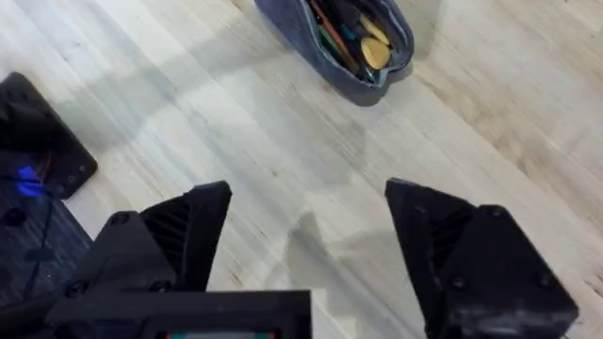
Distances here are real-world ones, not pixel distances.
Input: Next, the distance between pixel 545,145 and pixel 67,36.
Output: Around 66.2 cm.
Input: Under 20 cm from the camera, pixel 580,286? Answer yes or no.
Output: no
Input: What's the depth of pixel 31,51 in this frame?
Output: That's 51.3 cm.
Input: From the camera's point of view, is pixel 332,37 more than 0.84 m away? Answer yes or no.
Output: no
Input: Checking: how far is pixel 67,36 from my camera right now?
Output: Approximately 50.8 cm.
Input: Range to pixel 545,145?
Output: Somewhere near 40.2 cm.
